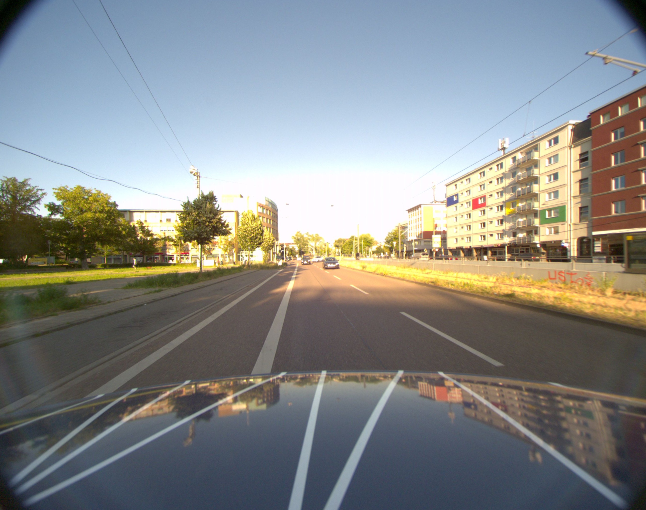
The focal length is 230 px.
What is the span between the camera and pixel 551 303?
6370 mm

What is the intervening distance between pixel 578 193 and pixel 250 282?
1835 inches

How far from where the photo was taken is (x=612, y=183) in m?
29.2

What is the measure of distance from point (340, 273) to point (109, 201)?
45.7m

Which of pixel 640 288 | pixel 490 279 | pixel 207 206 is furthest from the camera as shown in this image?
pixel 207 206

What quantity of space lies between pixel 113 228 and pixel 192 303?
154ft

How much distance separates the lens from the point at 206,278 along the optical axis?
1563cm

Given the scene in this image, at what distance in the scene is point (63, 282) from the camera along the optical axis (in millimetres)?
14469

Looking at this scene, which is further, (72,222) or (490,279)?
(72,222)

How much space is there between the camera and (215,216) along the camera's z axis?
16.3m

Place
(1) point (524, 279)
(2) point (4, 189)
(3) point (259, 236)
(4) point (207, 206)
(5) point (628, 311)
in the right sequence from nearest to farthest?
1. (5) point (628, 311)
2. (1) point (524, 279)
3. (4) point (207, 206)
4. (3) point (259, 236)
5. (2) point (4, 189)

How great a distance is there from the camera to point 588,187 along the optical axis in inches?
1247

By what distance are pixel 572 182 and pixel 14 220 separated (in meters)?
83.9

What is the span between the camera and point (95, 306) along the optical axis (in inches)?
290

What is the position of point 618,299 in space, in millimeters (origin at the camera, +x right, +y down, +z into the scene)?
(8806, 1269, 6792)

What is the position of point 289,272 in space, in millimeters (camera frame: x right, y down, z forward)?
(-3652, 1619, 23977)

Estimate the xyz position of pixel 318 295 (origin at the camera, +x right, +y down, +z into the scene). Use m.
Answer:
(-0.24, 1.61, 9.68)

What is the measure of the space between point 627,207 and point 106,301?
49.5 metres

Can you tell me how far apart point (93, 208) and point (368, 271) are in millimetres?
48066

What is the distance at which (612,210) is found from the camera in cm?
2925

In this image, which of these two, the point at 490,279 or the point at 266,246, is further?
the point at 266,246

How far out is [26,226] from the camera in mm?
33943

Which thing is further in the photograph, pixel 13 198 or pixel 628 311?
pixel 13 198
